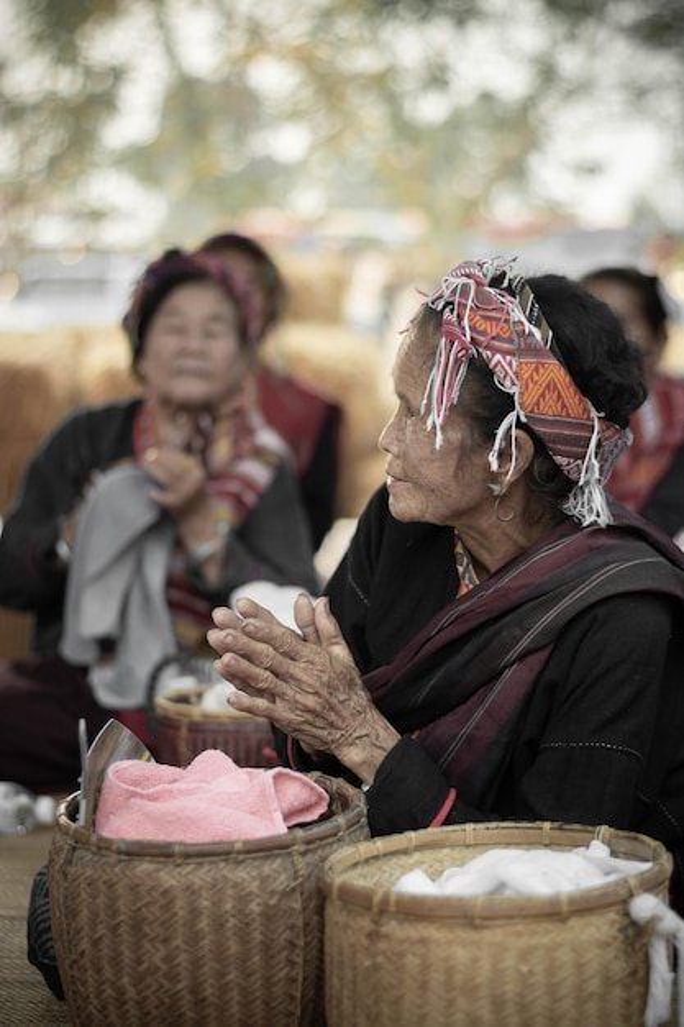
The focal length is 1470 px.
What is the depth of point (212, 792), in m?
1.92
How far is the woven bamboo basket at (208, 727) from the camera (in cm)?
303.7
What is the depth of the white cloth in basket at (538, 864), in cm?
173.7
